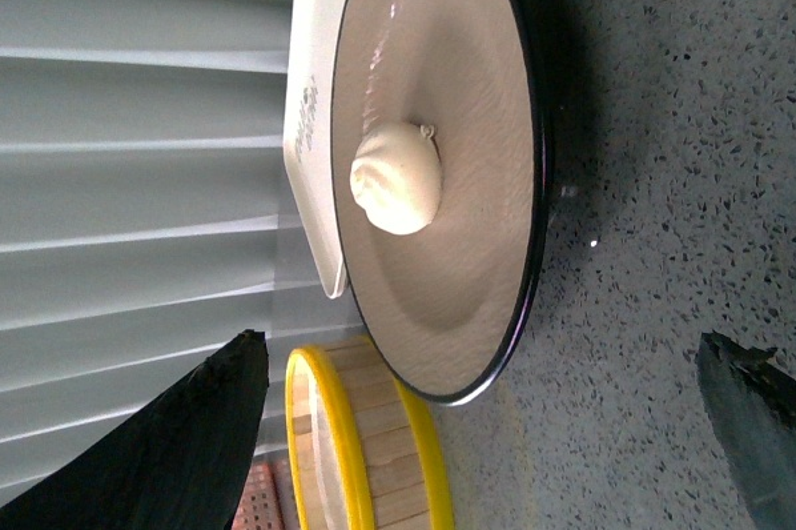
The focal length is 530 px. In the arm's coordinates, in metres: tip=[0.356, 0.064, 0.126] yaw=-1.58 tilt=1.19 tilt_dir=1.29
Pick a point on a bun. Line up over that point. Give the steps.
Bun: at (396, 180)
Spot straight below the gripper: (794, 281)
Error right in the picture ~ -0.156 m
Error up in the picture ~ 0.002 m
Picture right, in the arm's axes = (cos(yaw), sin(yaw)) = (cos(-1.58), sin(-1.58)) = (-0.009, -1.000)
Picture up, in the arm's axes = (-sin(yaw), cos(yaw)) = (1.000, -0.009)
Move = error right * picture right + error up * picture up = -0.156 * (-0.009, -1.000) + 0.002 * (1.000, -0.009) = (0.003, 0.156) m
New position = tip + move = (0.356, 0.064) + (0.003, 0.156) = (0.359, 0.220) m
Length of the move = sqrt(0.003**2 + 0.156**2) = 0.156 m
Lined up to begin with (within 0.02 m)? 0.156 >= 0.02, so no
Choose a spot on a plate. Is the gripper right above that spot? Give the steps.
Plate: at (453, 61)
Spot straight below the gripper: (794, 281)
Error right in the picture ~ -0.153 m
Error up in the picture ~ 0.057 m
Picture right, in the arm's axes = (cos(yaw), sin(yaw)) = (cos(-1.58), sin(-1.58)) = (-0.009, -1.000)
Picture up, in the arm's axes = (-sin(yaw), cos(yaw)) = (1.000, -0.009)
Move = error right * picture right + error up * picture up = -0.153 * (-0.009, -1.000) + 0.057 * (1.000, -0.009) = (0.058, 0.152) m
New position = tip + move = (0.356, 0.064) + (0.058, 0.152) = (0.414, 0.216) m
Length of the move = sqrt(0.058**2 + 0.152**2) = 0.163 m
Lined up (within 0.02 m)? 0.163 >= 0.02, so no
